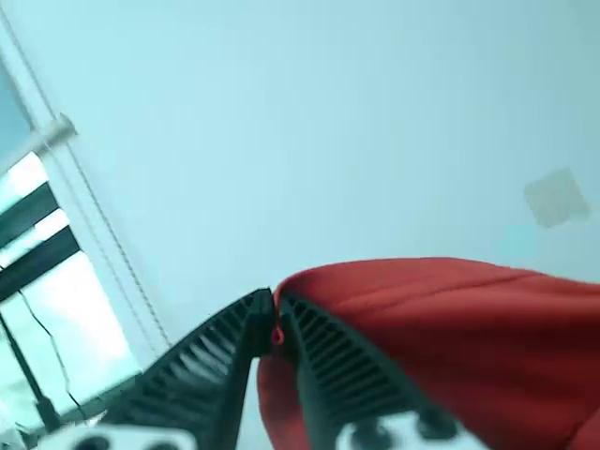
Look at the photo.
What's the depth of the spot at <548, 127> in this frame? about 51.9 cm
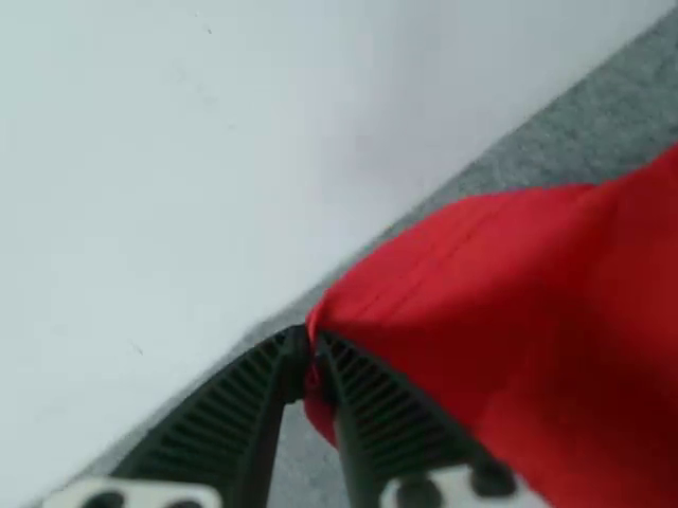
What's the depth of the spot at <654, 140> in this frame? about 27.9 cm
